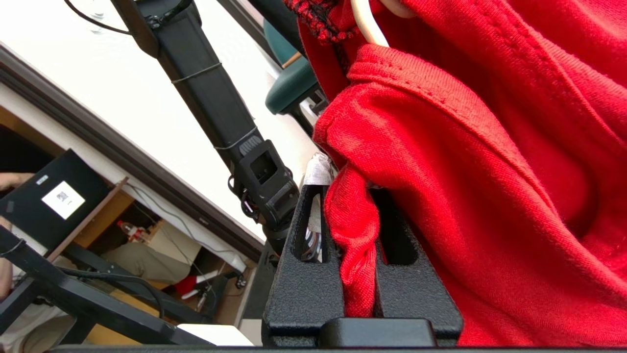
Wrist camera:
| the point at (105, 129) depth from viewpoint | 121.5 cm |
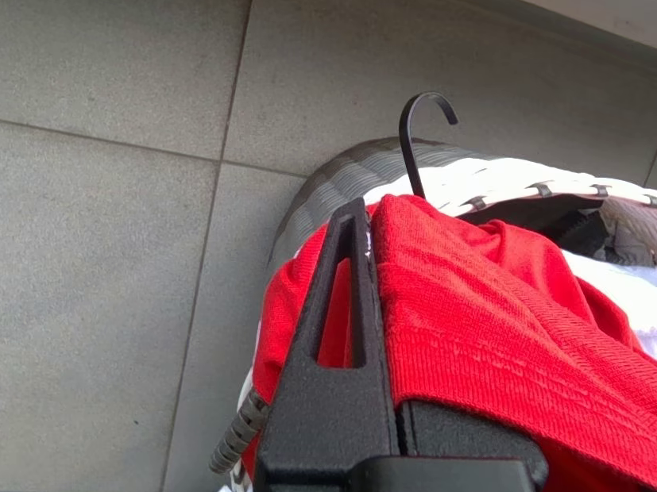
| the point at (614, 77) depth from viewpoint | 69.8 cm |
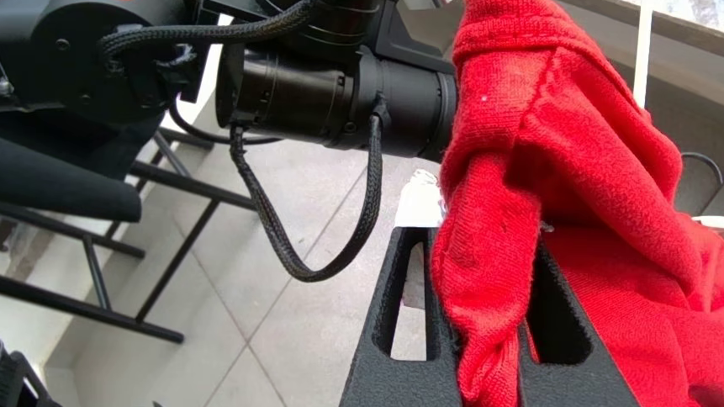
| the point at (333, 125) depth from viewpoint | 29.2 cm |
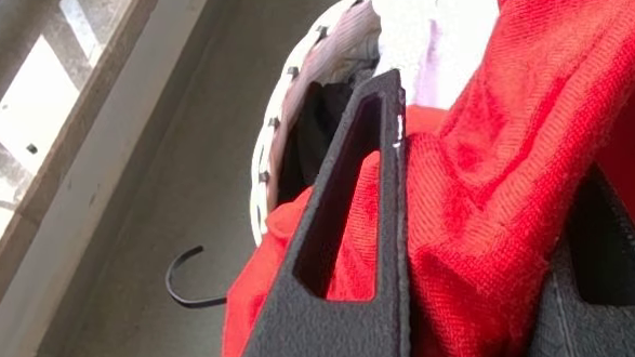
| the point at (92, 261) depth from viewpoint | 77.5 cm |
